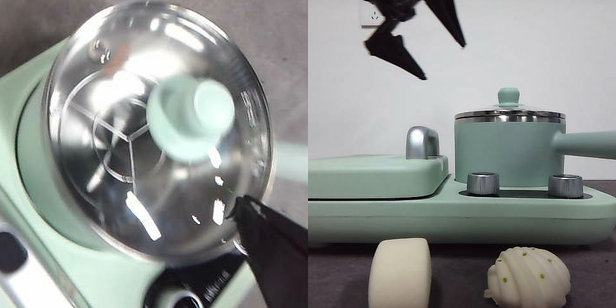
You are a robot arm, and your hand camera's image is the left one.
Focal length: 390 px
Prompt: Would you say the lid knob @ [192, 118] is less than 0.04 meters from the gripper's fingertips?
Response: No.

